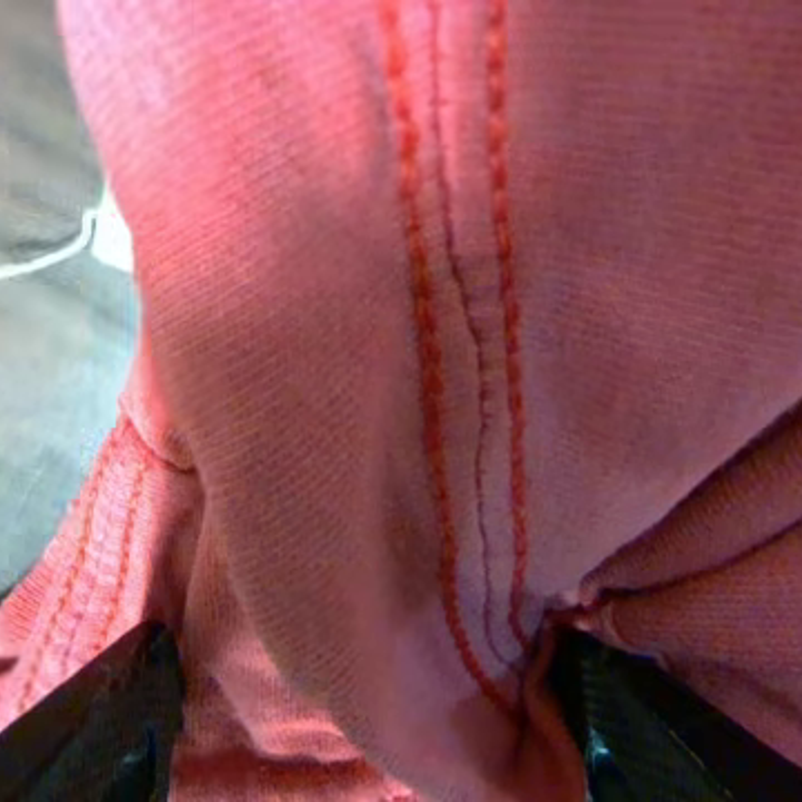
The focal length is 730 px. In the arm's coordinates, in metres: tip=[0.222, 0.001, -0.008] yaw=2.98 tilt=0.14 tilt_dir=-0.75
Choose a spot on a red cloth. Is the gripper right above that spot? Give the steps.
Red cloth: pixel (611, 266)
Where the gripper would land: (363, 658)
Offset right in the image ≈ 0.025 m
Offset up in the image ≈ 0.053 m
Image right, in the arm's axes = (cos(yaw), sin(yaw)) = (cos(2.98), sin(2.98)) = (-0.987, 0.161)
Image up, in the arm's axes = (-sin(yaw), cos(yaw)) = (-0.161, -0.987)
Move = offset right × image right + offset up × image up = 0.025 × (-0.987, 0.161) + 0.053 × (-0.161, -0.987) = (-0.033, -0.048) m
New position = tip + move = (0.222, 0.001) + (-0.033, -0.048) = (0.189, -0.047) m
Length of the move = √((-0.033)² + (-0.048)²) = 0.058 m
Lined up (within 0.02 m)? 0.058 ≥ 0.02, so no
